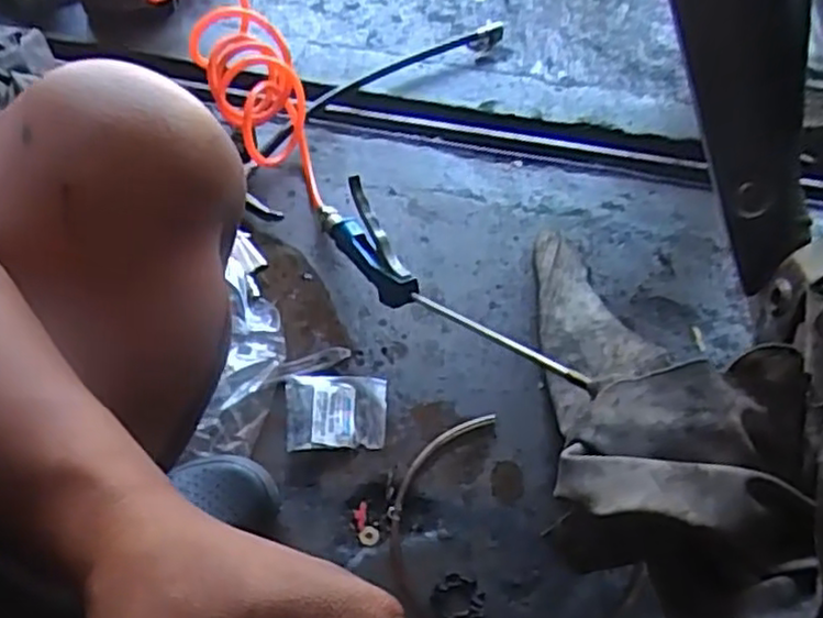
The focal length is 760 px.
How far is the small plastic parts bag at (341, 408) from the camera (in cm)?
70.5
